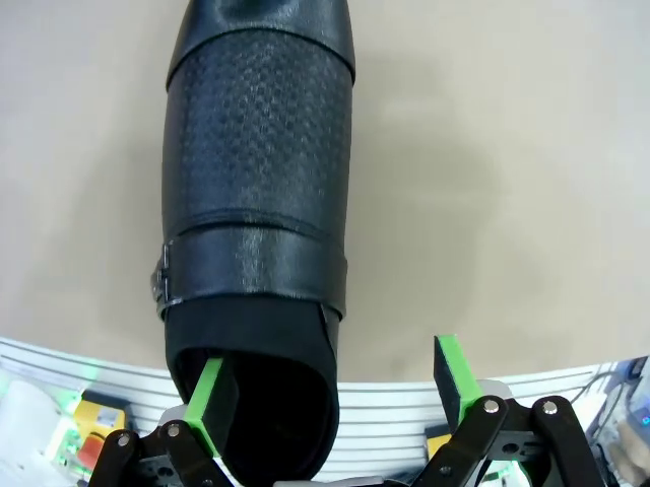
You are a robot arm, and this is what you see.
| camera depth of pixel <47, 384> | 0.42 meters |
| more distant: pixel <164, 388> or pixel <474, 74> | Pixel <164, 388> |
| front-most of pixel <450, 30>, pixel <588, 290> | Pixel <450, 30> |
| pixel <171, 301> range from camera | 0.12 meters |
| pixel <182, 263> depth (from camera) | 0.12 meters |
| 3D dist pixel <588, 290> to pixel <450, 30> | 0.21 meters |
